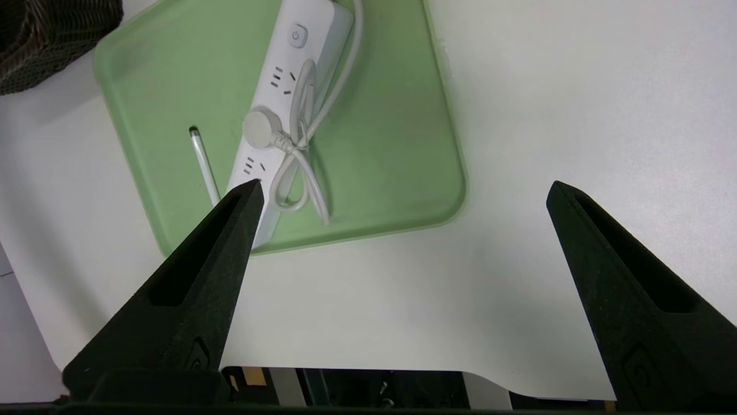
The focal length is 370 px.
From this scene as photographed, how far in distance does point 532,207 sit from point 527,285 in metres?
0.064

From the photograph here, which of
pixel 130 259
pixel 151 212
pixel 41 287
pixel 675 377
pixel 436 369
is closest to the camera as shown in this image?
pixel 675 377

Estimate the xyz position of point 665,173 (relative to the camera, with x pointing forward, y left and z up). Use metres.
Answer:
(0.247, -0.196, 0.024)

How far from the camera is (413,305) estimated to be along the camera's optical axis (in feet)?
1.139

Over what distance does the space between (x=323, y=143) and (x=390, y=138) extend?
0.066 metres

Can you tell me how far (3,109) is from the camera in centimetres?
54.4

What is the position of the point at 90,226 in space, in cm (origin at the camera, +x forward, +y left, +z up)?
(52.6, 40.0, -2.3)

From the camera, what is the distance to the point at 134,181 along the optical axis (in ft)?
1.475

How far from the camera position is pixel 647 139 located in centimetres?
24.7

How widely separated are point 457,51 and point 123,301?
55.6cm

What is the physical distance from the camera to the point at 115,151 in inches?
18.40

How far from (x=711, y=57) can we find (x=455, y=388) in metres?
0.407

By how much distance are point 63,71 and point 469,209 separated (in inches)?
20.94

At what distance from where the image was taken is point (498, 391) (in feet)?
1.199

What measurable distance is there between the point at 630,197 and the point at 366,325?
252 millimetres

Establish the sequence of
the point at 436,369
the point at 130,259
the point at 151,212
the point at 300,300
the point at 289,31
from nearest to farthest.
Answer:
the point at 289,31 → the point at 436,369 → the point at 300,300 → the point at 151,212 → the point at 130,259

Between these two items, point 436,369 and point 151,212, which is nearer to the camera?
point 436,369

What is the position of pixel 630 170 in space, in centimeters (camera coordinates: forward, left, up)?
(25.4, -17.8, 2.7)

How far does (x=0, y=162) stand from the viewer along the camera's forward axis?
58.1 centimetres

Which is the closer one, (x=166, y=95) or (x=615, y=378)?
(x=615, y=378)

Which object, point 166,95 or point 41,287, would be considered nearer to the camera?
point 166,95

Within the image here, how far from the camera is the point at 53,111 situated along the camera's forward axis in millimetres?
499

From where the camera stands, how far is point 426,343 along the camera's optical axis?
0.351m
